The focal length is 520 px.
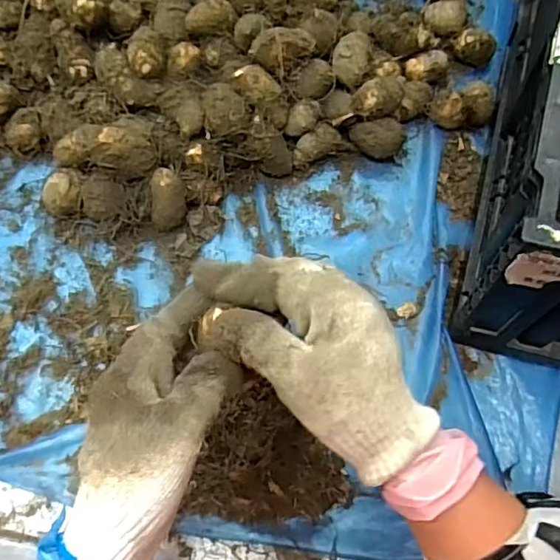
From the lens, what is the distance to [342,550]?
404mm

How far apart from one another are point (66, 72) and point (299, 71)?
0.225m

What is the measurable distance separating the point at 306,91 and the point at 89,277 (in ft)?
0.880

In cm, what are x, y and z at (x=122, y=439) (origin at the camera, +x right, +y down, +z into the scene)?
(-8.2, 8.3, 27.1)

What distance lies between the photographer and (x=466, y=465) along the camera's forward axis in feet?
0.924

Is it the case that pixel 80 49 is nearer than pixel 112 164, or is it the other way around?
pixel 112 164

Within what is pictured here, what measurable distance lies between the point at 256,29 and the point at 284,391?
348mm

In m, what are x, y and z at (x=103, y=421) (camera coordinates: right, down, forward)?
(-0.095, 0.076, 0.278)

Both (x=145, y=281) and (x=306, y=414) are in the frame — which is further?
(x=145, y=281)

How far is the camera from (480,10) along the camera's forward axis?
58.6 cm

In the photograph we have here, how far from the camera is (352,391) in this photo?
0.270 meters

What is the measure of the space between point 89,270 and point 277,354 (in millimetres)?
278

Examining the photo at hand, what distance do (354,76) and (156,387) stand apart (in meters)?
0.349

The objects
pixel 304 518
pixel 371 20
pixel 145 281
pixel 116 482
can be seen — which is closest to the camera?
pixel 116 482

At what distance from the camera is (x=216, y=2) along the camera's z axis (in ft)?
1.623

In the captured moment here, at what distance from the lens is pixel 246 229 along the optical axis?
19.77 inches

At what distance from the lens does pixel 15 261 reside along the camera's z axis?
0.490 meters

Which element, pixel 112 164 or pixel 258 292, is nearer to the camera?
pixel 258 292

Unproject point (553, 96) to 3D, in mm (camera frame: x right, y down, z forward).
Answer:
(154, -103, 292)

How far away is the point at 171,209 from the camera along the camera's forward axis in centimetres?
46.6

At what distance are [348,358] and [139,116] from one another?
1.118 ft

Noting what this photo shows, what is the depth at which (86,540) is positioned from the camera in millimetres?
262

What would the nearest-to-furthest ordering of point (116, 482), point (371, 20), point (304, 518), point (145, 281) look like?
point (116, 482), point (304, 518), point (145, 281), point (371, 20)
